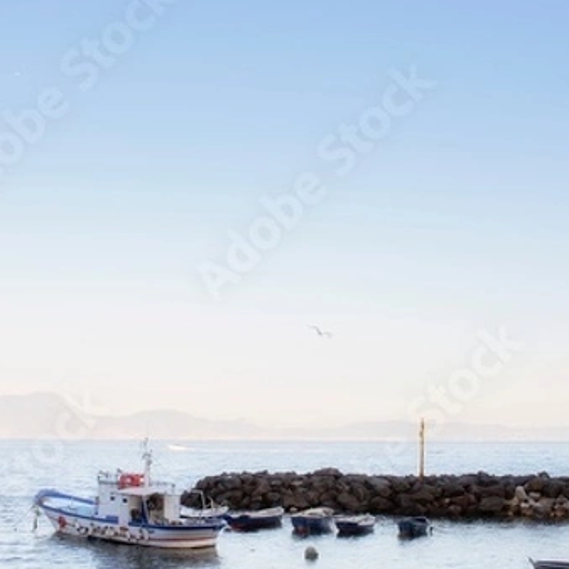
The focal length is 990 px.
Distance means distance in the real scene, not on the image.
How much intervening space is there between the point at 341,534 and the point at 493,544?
10678 mm

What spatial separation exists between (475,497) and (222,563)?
29.5 m

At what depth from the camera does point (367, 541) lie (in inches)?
2461

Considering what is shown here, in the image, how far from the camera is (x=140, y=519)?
2301 inches

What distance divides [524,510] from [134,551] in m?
31.5

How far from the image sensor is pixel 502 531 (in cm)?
6526

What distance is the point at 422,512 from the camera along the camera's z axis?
7657 centimetres

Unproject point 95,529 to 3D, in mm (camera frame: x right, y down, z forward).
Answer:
(-11823, 15402, 61605)

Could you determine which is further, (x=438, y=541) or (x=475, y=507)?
(x=475, y=507)

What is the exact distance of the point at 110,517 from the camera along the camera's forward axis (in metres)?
60.3

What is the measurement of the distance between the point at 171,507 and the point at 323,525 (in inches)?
481

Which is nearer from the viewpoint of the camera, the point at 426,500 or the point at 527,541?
the point at 527,541

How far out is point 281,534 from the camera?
220 ft

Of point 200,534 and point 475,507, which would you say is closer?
point 200,534

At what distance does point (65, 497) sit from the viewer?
227 feet

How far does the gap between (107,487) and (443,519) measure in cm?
2627

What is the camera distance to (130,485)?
60.5 m

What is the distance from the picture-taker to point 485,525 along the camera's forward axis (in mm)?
68095

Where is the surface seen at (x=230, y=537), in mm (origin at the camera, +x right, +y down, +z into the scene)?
(-3637, 17086, 65579)

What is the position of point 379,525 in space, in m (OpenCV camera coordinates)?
(6.84, 17.58, 70.26)

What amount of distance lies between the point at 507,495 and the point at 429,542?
17.9 m
